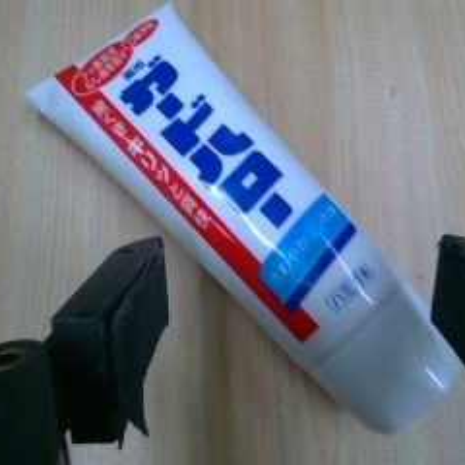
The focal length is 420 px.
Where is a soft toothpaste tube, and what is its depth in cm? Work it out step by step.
Position in the image: (144, 101)
Edges: (98, 50), (442, 394)
Apparent size = √((442 - 98)² + (394 - 50)²) = 486 px
Real size ≈ 14.4 cm
Depth = focal length · real size / apparent size = 420 · 14.4 / 486 = 12.4 cm
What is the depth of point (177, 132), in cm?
12.2
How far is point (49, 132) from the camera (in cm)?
14.6
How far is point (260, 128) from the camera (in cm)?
12.5
